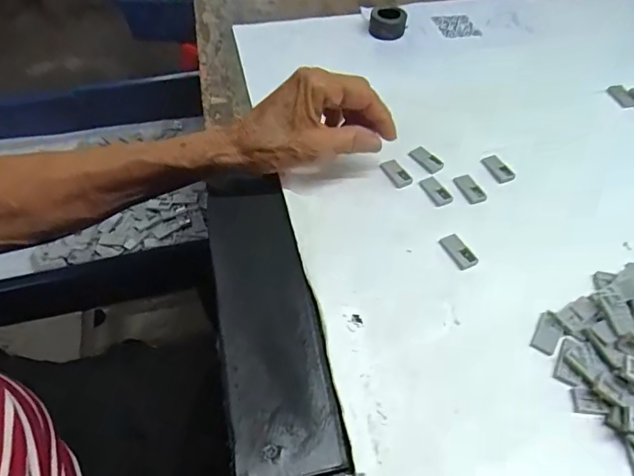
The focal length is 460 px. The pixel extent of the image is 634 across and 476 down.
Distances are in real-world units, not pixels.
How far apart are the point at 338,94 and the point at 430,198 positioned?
0.358 ft

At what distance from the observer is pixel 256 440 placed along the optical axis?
0.24 metres

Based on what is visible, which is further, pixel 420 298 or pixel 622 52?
pixel 622 52

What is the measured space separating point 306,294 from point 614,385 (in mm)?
182

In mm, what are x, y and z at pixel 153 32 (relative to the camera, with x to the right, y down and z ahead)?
(-317, -399, 895)

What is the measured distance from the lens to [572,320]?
0.942ft

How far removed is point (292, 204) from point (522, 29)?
1.211ft

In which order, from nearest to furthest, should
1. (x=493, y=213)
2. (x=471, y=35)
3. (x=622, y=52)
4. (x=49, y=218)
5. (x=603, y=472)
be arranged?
(x=603, y=472), (x=49, y=218), (x=493, y=213), (x=471, y=35), (x=622, y=52)

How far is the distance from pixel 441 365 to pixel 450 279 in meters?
0.06

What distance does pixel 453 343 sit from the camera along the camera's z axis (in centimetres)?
28.6

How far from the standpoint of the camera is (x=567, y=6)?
1.753ft

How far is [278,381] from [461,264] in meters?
0.15

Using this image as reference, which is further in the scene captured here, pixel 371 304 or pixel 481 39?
pixel 481 39

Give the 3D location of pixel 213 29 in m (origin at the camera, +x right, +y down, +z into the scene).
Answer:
(-0.115, -0.231, 0.511)

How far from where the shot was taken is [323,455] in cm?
23.5

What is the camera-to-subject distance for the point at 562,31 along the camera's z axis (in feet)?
1.79

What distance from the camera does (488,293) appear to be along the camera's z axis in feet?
1.01

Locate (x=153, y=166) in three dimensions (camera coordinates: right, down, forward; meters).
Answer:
(-0.109, -0.047, 0.308)

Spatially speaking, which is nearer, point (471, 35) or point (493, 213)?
point (493, 213)

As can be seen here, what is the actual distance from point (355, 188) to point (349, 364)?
0.466ft

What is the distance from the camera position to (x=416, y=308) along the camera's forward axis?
0.973 feet

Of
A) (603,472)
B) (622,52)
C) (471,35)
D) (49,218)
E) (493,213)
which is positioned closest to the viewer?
(603,472)

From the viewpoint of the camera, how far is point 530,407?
0.26 metres
